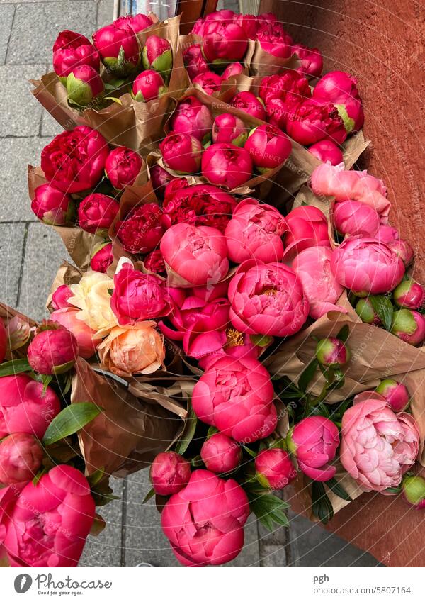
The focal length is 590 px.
Question: Is the breadth of the green leaf at <70, 421> smaller than 6 cm? (Y/N)
Answer: Y

Question: If I drew a straight line from the peach colored peony at <132, 349> to the green leaf at <70, 421>, how long would it be? [centimeters]
Answer: about 12.1 cm

Question: Camera-to-crimson peony flower at <206, 520> range? [centimeters]
Answer: about 72.0 cm

Question: Set the gripper width for the peach colored peony at <132, 349>: how wide is it? [centimeters]
Answer: about 8.4 cm

Question: Hey, how wide's the pink peony at <377, 444>? [centimeters]
Answer: about 10.1 cm

Question: I need the width of the crimson peony flower at <206, 520>. [centimeters]
Answer: about 10.2 cm

